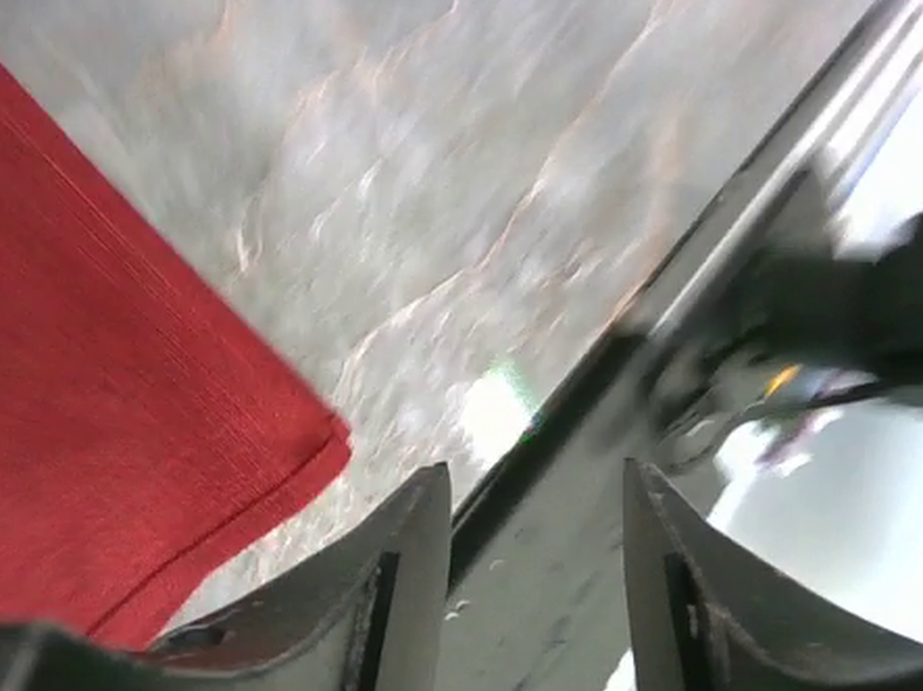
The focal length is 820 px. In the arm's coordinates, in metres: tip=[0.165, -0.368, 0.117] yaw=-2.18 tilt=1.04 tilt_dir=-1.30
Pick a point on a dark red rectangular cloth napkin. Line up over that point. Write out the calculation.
Dark red rectangular cloth napkin: pixel (84, 436)
Going straight down, the gripper lands at: (237, 410)
Gap right in the picture: about -0.040 m
Gap up in the picture: about -0.001 m
Picture right, in the arm's axes = (cos(yaw), sin(yaw)) = (cos(-2.18), sin(-2.18)) = (-0.572, -0.820)
Picture up, in the arm's axes = (-sin(yaw), cos(yaw)) = (0.820, -0.572)
Move = gap right * picture right + gap up * picture up = -0.040 * (-0.572, -0.820) + (-0.001) * (0.820, -0.572) = (0.022, 0.033) m
New position = tip + move = (0.165, -0.368) + (0.022, 0.033) = (0.187, -0.335) m
Distance to move = sqrt(0.022^2 + 0.033^2) = 0.040 m
Already lined up (within 0.02 m)? 0.040 >= 0.02, so no
